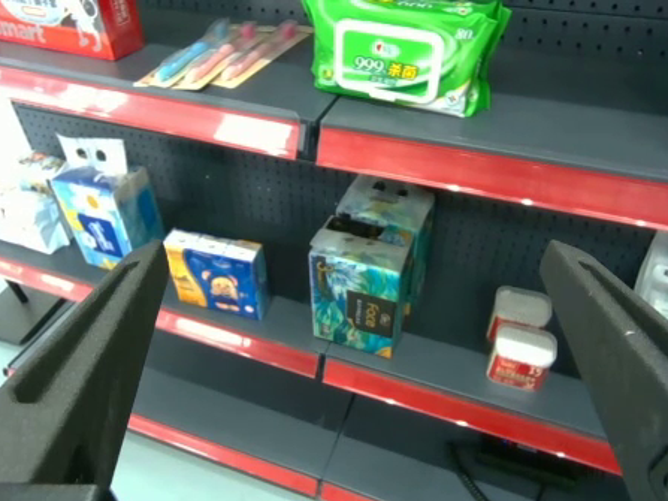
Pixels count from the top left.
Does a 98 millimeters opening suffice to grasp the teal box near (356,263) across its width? No.
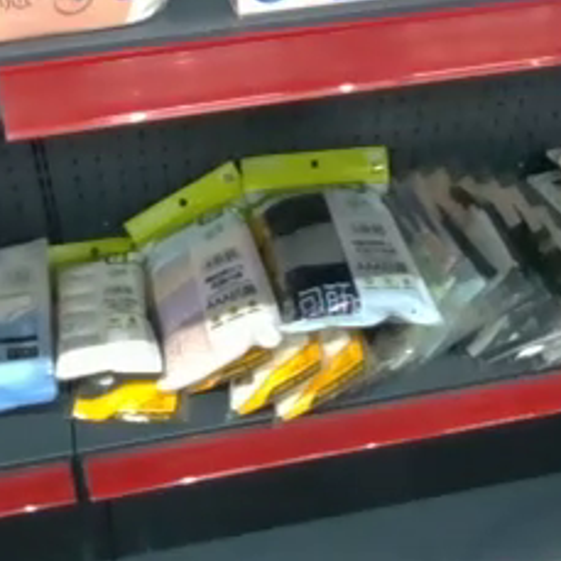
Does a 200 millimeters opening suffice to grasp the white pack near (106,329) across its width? Yes.
